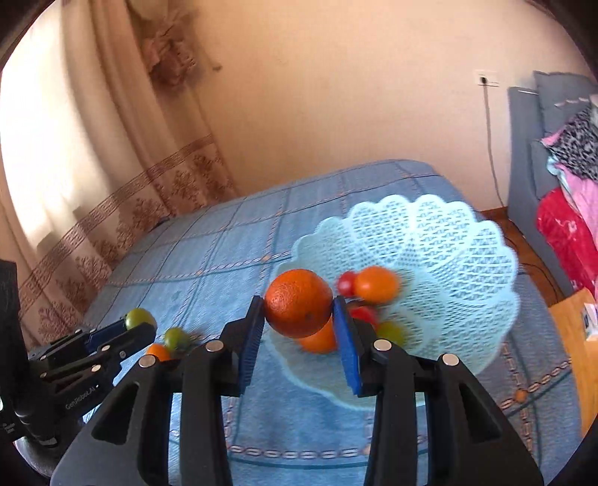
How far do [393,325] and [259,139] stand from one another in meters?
1.147

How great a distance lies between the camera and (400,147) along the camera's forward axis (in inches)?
39.96

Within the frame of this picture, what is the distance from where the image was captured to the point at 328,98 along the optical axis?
3.038 ft

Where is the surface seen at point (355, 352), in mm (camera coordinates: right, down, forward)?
(21, 39, 75)

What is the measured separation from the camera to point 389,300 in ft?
0.626

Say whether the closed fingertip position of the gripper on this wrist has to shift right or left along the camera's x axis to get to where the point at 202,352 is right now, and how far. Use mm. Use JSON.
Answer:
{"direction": "left", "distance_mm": 35}

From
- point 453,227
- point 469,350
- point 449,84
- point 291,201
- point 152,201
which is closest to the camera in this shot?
point 469,350

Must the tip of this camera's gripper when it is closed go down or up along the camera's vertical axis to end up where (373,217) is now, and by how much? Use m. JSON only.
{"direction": "up", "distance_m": 0.069}

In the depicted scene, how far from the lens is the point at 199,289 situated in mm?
333

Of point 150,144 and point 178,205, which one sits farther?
point 178,205

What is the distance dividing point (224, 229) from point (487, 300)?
452mm

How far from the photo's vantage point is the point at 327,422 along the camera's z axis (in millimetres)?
140

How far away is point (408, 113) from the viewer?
35.38 inches

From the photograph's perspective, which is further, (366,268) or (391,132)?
(391,132)

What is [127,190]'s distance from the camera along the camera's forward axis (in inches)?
24.36

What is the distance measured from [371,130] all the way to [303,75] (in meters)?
0.426

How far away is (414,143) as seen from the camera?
985mm

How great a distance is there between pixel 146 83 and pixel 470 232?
1053 mm

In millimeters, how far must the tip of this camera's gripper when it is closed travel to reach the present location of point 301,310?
17

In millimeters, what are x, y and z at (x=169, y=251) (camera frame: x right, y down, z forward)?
(-285, 14, 458)

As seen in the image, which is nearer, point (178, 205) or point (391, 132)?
point (178, 205)

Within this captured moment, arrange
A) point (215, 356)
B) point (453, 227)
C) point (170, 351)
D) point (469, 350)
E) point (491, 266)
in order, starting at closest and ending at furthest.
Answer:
point (215, 356), point (469, 350), point (491, 266), point (453, 227), point (170, 351)

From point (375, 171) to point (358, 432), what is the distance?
1.515ft

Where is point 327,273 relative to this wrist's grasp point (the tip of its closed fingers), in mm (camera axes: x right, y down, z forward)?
(34, -6, 122)

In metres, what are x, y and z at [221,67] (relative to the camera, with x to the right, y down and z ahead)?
(-0.377, -0.896, 0.849)

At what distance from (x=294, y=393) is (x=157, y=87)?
3.884 feet

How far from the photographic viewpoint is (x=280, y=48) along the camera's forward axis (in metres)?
0.783
